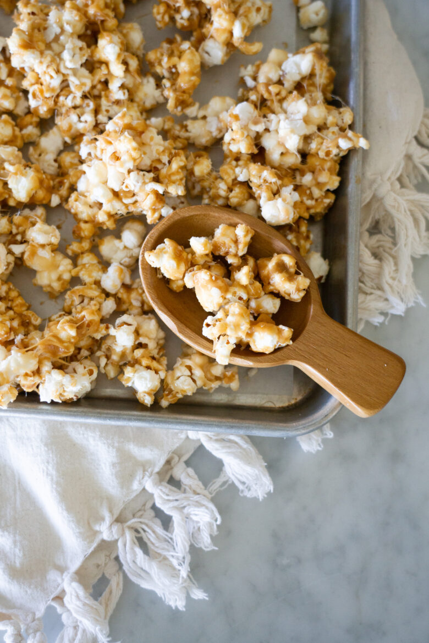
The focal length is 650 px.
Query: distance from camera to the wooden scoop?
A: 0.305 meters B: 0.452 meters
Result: B
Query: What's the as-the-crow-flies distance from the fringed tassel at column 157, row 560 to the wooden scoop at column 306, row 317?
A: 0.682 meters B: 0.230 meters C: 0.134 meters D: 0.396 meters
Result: B
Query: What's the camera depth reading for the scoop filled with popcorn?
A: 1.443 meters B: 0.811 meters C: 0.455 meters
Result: C
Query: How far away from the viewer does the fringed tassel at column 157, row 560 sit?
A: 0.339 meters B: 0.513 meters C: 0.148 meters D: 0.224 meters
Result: B
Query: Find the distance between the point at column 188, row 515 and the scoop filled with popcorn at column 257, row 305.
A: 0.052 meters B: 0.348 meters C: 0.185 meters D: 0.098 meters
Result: C
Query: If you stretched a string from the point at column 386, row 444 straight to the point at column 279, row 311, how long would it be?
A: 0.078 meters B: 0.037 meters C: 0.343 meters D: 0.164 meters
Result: D
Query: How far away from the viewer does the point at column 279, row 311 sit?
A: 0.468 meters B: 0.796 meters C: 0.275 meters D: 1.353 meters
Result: A
